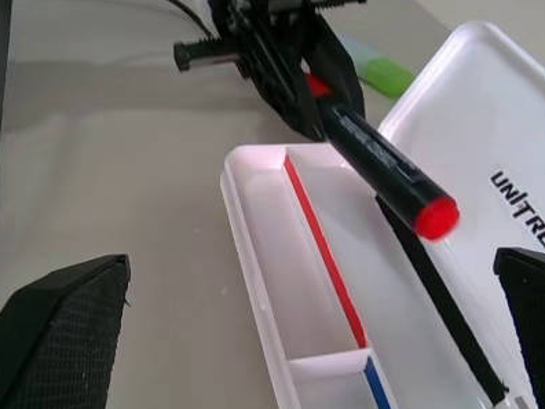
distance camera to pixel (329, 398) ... 21 cm.
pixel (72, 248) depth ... 27 cm.
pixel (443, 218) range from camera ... 21 cm.
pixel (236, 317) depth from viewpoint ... 25 cm.
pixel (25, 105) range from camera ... 36 cm.
